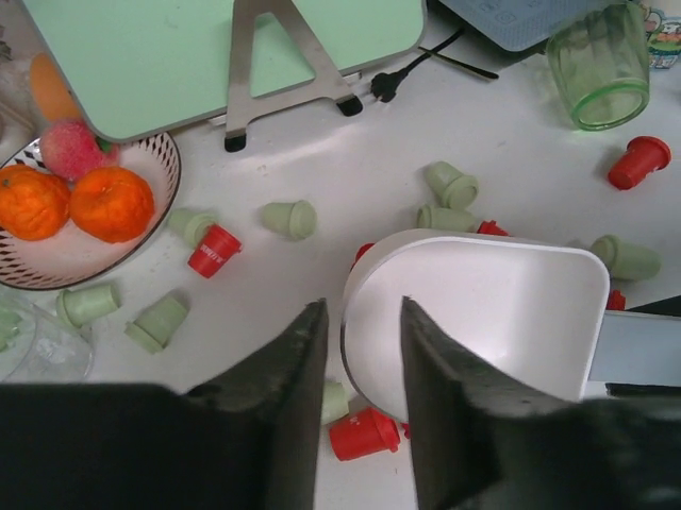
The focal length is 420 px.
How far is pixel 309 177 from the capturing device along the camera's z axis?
0.42m

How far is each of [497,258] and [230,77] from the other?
0.32m

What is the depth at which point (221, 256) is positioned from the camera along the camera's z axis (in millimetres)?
364

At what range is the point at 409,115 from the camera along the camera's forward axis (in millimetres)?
446

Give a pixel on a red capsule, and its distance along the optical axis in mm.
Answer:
(365, 434), 274 mm

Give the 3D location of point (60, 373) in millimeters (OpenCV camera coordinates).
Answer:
(-213, 89, 313)

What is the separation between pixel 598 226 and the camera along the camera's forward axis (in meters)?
0.36

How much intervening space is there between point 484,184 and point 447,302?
0.873ft

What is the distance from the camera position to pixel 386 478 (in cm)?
28.5

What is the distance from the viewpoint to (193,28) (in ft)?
1.23

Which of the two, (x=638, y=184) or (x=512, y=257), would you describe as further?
(x=638, y=184)

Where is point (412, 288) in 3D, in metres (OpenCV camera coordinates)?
(0.026, 0.012, 0.154)

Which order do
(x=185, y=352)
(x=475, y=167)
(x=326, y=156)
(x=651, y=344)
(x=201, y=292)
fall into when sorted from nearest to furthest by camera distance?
(x=651, y=344) < (x=185, y=352) < (x=201, y=292) < (x=475, y=167) < (x=326, y=156)

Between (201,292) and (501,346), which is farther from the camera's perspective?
(201,292)

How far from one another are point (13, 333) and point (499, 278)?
1.296 feet

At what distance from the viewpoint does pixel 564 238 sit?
357mm

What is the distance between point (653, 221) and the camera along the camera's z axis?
0.35m

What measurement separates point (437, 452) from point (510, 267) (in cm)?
9.8
